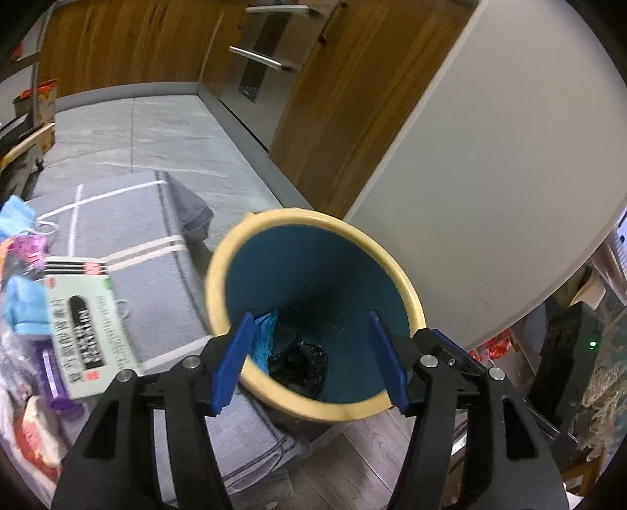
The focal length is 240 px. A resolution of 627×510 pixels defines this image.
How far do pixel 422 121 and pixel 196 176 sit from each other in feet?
2.25

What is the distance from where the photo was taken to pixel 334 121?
0.51m

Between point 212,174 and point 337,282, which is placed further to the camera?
point 212,174

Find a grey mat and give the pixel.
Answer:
(129,220)

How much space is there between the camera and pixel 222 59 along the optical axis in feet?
2.89

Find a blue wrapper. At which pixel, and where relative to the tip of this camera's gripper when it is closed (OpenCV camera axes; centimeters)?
[263, 336], offset (-8.1, 10.2, 26.5)

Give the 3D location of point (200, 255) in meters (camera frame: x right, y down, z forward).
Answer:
(-0.255, -0.003, 0.512)

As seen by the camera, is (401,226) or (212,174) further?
(212,174)

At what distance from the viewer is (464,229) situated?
269mm

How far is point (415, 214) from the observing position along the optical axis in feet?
1.05

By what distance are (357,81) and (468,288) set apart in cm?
47.9

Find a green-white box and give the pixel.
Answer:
(84, 326)

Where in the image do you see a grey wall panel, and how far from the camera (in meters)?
(490, 157), 0.217 meters

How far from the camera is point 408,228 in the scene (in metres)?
0.34

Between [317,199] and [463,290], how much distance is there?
17.19 inches

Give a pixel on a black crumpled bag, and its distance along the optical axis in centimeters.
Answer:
[300, 363], 38.5 centimeters

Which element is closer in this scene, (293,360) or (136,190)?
(136,190)

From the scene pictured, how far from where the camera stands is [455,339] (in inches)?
11.99

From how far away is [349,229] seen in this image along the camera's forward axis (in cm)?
33.8

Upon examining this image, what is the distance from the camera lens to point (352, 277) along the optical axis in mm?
368

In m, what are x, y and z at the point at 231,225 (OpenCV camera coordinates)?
(-0.218, -0.087, 0.627)

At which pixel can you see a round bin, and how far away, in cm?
[220,267], 21.3 cm

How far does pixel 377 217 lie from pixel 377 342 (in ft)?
0.99
